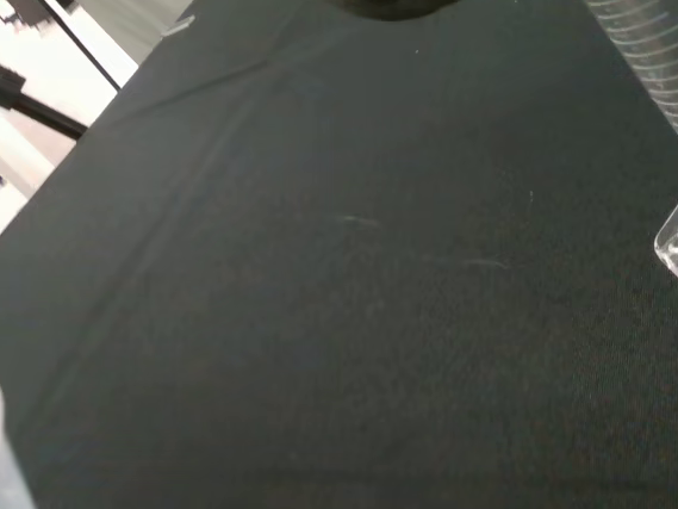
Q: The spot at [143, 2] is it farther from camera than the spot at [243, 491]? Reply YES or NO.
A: YES
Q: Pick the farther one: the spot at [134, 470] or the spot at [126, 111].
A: spot at [126, 111]
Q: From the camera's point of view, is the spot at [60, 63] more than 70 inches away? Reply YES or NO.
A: YES
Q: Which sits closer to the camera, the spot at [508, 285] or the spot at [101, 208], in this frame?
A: spot at [508, 285]
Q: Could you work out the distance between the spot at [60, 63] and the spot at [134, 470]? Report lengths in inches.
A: 139.5
